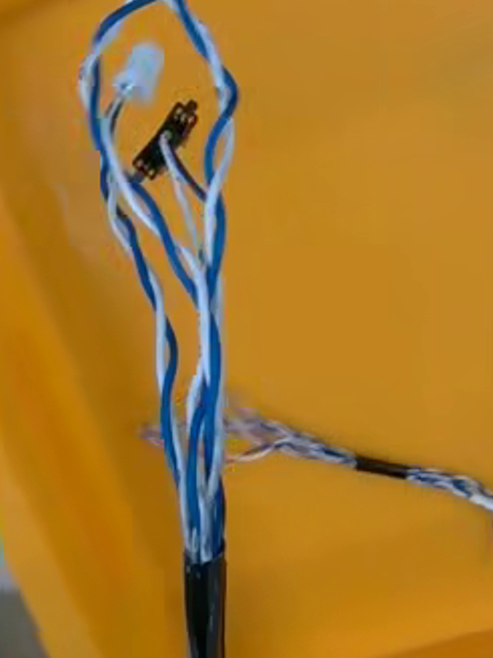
Q: Depth estimate for point 403,221, please. Round it.
A: 27 cm
Q: Is point 357,456 in excess of 40 cm from the lens? Reply YES or NO.
A: NO
Q: Tell me the distance between point 357,456 and point 279,634. Round it.
A: 8 cm
Q: Give the depth of point 279,634 relative to the camera. Round it.
A: 30 cm
Q: Tell me how far it is between point 221,209 and point 413,556. Round it.
A: 15 cm
